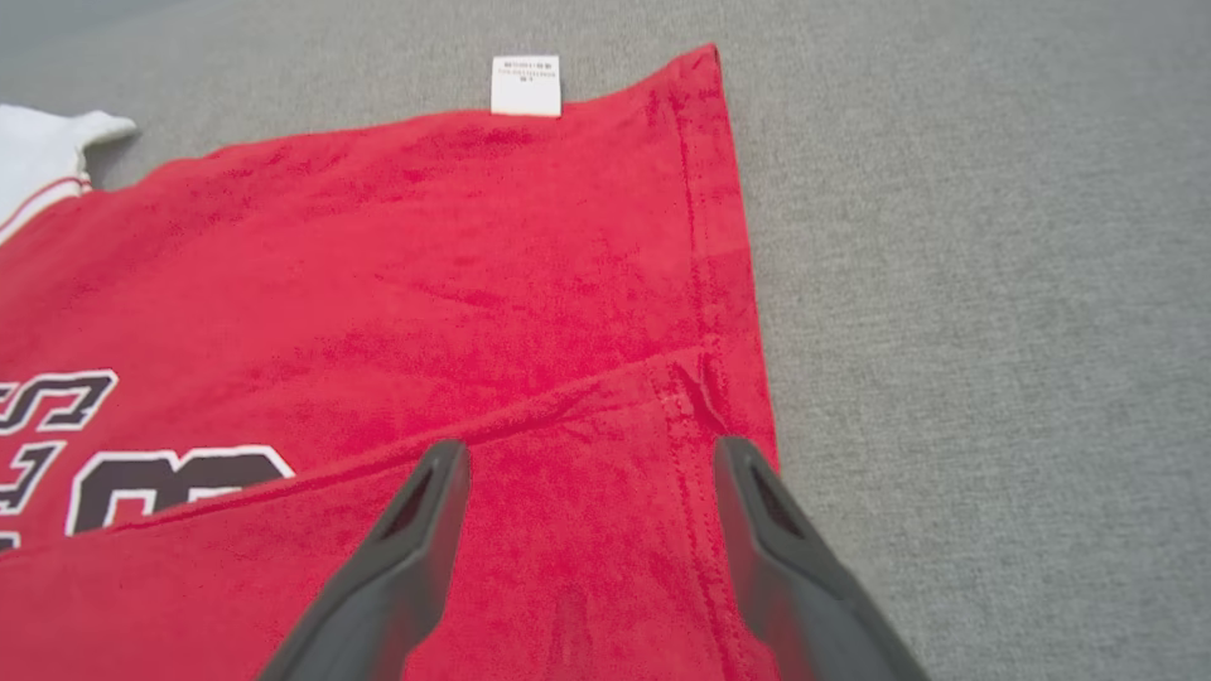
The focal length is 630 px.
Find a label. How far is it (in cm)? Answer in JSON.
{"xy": [525, 85], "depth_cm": 23.7}
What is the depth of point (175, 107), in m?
0.298
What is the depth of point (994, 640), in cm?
15.0
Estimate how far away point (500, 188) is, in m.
0.225
